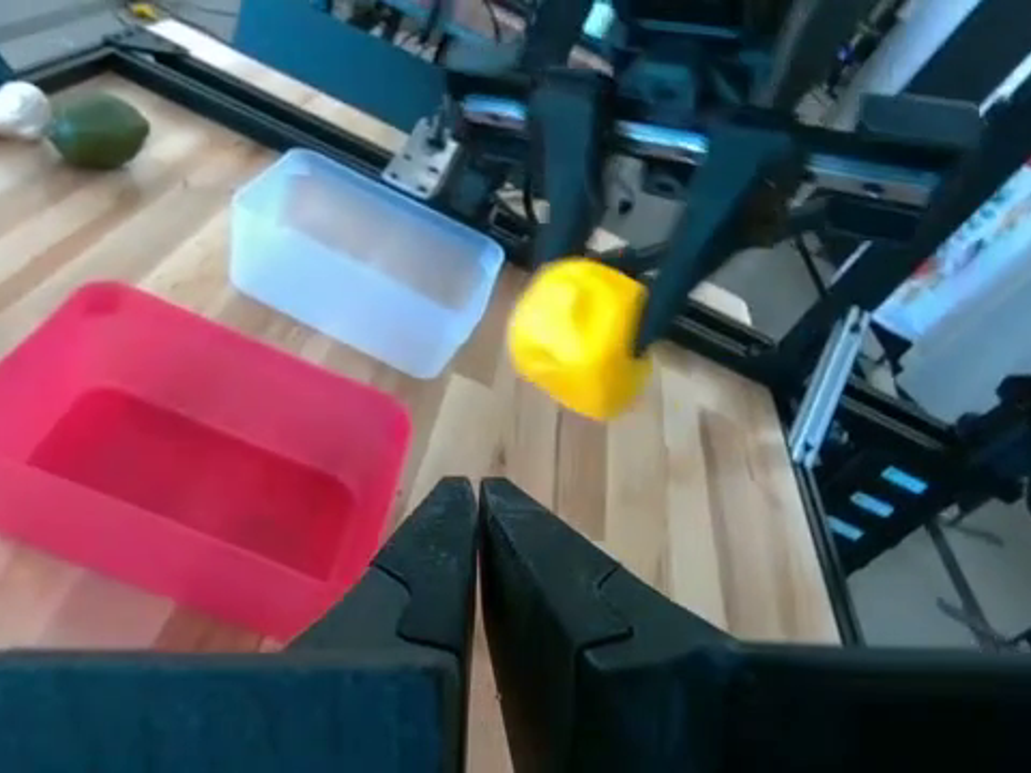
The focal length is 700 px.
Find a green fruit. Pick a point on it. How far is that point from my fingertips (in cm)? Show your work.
Where the fingertips would meet: pixel (481, 514), depth ≈ 11.0 cm
Green fruit: pixel (99, 127), depth ≈ 52.0 cm
Forward = object depth - fingertip depth = 52.0 - 11.0 = 41.0 cm
Right of the fingertips ≈ -24.9 cm
Down from the fingertips ≈ -21.9 cm
Distance = √(forward² + right² + down²) = √(41.0² + (-24.9)² + (-21.9)²) = 52.7 cm
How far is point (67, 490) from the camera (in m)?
0.281
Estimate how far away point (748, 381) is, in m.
0.694
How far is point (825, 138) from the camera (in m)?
0.225
